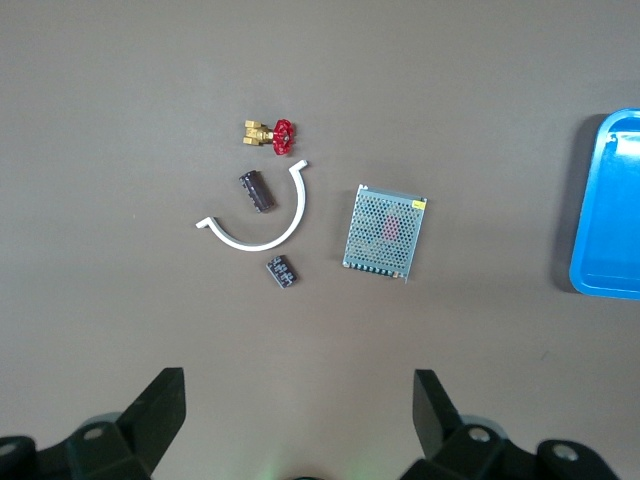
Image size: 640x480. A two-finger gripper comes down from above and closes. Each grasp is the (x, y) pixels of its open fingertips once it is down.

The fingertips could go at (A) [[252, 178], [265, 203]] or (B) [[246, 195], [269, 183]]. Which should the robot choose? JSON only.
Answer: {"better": "B", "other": "too_narrow"}

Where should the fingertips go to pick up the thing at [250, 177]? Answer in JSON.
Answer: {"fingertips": [[247, 197], [270, 184]]}

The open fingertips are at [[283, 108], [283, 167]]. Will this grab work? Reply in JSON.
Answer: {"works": true}

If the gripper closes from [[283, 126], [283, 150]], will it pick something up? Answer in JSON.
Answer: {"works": false, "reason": "too_narrow"}

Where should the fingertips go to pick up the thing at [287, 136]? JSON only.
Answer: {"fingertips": [[271, 136], [299, 139]]}

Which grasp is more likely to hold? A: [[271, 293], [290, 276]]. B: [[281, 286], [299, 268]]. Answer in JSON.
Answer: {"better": "B", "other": "finger_hits_object"}

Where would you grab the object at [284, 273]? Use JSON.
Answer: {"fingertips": [[271, 277], [295, 261]]}

